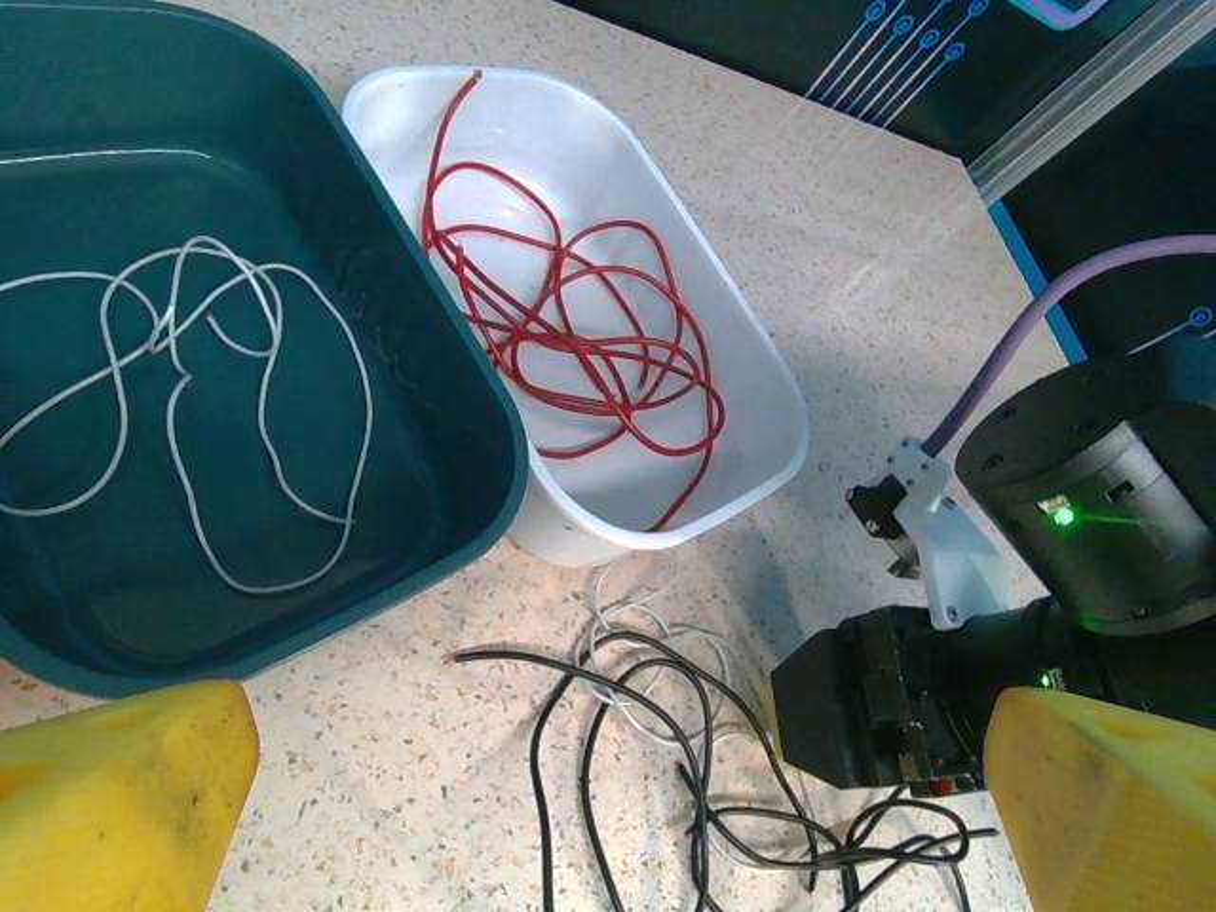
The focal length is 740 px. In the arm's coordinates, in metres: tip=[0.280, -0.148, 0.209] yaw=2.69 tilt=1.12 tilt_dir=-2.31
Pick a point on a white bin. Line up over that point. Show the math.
White bin: pixel (525, 122)
Where the gripper would land: (315, 841)
Error right in the image ≈ 0.023 m
Error up in the image ≈ 0.339 m
Image right, in the arm's axes = (cos(yaw), sin(yaw)) = (cos(2.69), sin(2.69)) = (-0.900, 0.436)
Image up, in the arm's axes = (-sin(yaw), cos(yaw)) = (-0.436, -0.900)
Move = error right · image right + error up · image up = 0.023 · (-0.900, 0.436) + 0.339 · (-0.436, -0.900) = (-0.169, -0.295) m
New position = tip + move = (0.280, -0.148) + (-0.169, -0.295) = (0.111, -0.443) m
Length of the move = √((-0.169)² + (-0.295)²) = 0.340 m
Lined up before moving (within 0.02 m)? 0.340 ≥ 0.02, so no
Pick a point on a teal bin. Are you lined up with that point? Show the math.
Teal bin: pixel (158, 128)
Where the gripper would land: (315, 841)
Error right in the image ≈ -0.126 m
Error up in the image ≈ 0.256 m
Image right, in the arm's axes = (cos(yaw), sin(yaw)) = (cos(2.69), sin(2.69)) = (-0.900, 0.436)
Image up, in the arm's axes = (-sin(yaw), cos(yaw)) = (-0.436, -0.900)
Move = error right · image right + error up · image up = -0.126 · (-0.900, 0.436) + 0.256 · (-0.436, -0.900) = (0.002, -0.285) m
New position = tip + move = (0.280, -0.148) + (0.002, -0.285) = (0.282, -0.433) m
Length of the move = √(0.002² + (-0.285)²) = 0.285 m
Lined up (within 0.02 m)? 0.285 ≥ 0.02, so no
